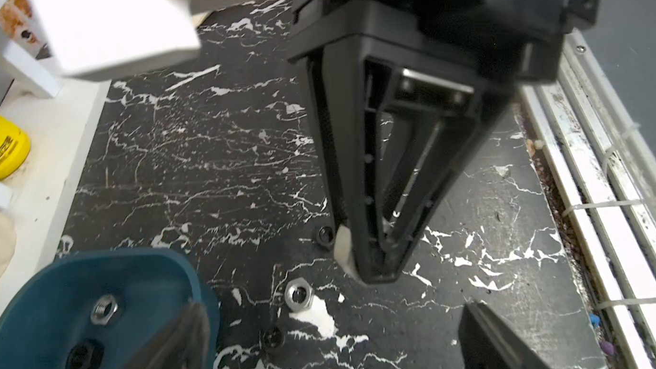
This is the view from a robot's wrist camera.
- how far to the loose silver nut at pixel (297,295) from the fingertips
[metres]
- 0.210 metres
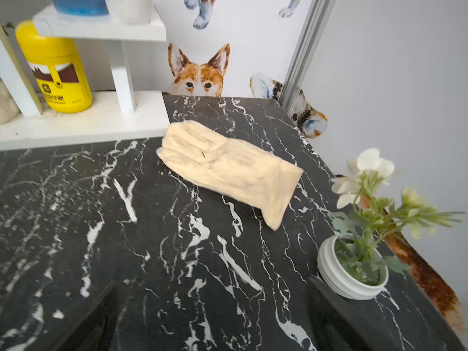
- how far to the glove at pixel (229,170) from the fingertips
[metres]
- 0.236 metres
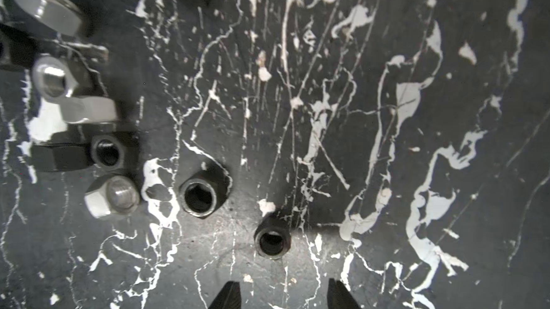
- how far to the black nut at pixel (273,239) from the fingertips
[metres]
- 0.039 metres
